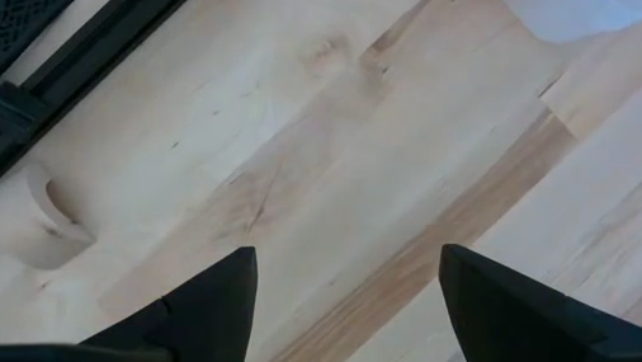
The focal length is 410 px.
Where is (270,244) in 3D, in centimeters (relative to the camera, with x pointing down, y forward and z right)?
(3.9, 25.0, -3.1)

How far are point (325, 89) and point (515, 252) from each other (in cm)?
15.5

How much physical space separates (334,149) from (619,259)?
19.2 cm

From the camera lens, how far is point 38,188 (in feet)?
0.742

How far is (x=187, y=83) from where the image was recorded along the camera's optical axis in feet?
0.813

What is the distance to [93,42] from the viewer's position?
230 millimetres

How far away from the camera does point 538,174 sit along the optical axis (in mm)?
257

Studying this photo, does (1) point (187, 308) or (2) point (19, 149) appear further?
(2) point (19, 149)

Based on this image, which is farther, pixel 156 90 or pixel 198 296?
pixel 156 90

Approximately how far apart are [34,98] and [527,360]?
25.9 centimetres

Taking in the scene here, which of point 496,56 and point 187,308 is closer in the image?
point 187,308

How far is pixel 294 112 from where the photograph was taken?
0.251 meters

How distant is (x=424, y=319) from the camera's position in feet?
0.833

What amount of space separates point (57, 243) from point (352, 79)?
0.640 feet

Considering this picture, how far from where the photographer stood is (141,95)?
0.247 metres

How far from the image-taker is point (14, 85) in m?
0.222

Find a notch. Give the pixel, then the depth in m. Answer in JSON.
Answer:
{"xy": [34, 219], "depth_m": 0.218}

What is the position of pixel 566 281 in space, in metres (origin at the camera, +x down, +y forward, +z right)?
(0.063, 0.258, 0.154)
